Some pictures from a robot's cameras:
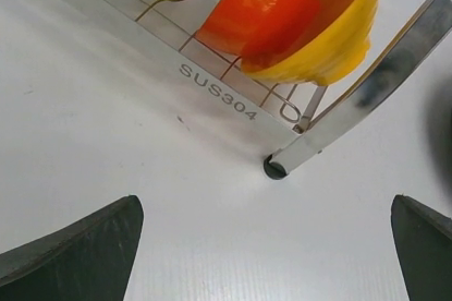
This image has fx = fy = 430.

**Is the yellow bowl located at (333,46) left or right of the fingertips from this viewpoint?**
Right

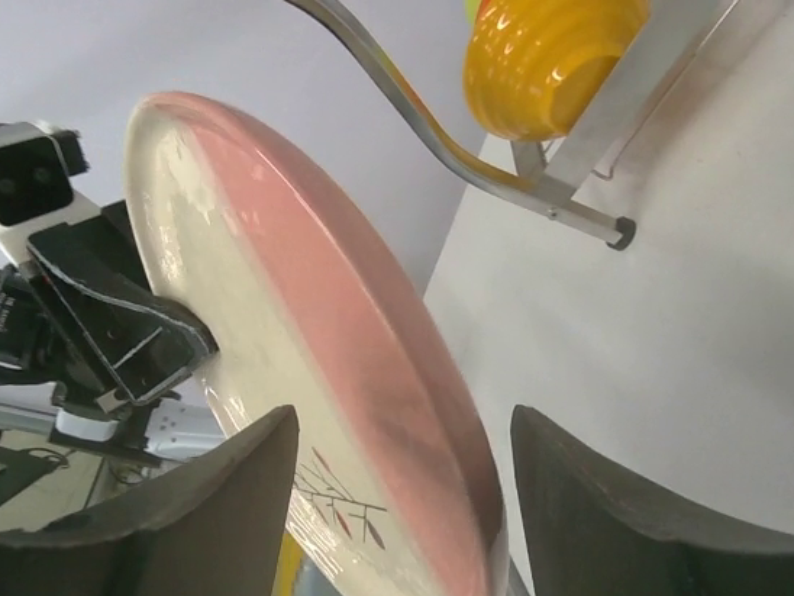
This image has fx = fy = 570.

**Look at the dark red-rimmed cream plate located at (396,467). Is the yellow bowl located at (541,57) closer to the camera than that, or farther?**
Farther

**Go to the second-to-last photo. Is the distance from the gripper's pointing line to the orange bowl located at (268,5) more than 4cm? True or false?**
False

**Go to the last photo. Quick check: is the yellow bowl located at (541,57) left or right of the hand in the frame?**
Right

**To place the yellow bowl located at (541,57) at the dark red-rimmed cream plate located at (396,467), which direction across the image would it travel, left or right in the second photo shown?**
Left

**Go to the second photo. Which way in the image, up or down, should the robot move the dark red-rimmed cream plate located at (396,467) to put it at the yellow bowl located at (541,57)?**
Up

